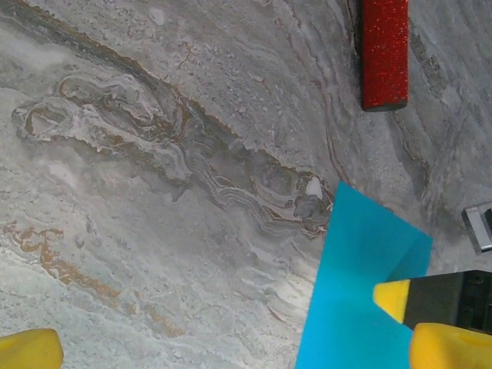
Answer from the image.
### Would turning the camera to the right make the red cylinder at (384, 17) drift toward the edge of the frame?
No.

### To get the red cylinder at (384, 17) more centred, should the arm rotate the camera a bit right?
Yes.

